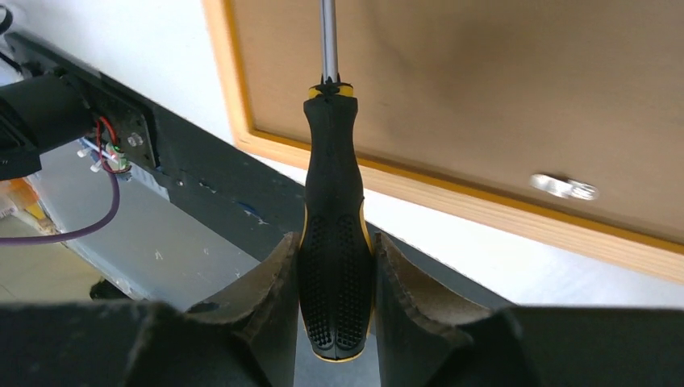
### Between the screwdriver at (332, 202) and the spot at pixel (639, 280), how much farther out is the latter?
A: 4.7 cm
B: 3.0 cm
A

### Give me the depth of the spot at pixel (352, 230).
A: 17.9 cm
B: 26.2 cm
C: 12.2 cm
C

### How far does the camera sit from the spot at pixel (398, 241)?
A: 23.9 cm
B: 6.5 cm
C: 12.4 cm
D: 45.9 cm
A

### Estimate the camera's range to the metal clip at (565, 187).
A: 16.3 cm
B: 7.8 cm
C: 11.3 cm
A

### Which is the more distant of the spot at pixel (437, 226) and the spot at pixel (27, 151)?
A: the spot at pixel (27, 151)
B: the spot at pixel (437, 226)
A

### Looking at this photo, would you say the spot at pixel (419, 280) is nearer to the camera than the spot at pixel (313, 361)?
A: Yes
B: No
A

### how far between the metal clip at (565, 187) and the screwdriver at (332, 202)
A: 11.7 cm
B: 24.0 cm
A

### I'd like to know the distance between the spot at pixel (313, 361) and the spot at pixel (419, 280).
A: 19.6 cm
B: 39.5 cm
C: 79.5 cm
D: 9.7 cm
B

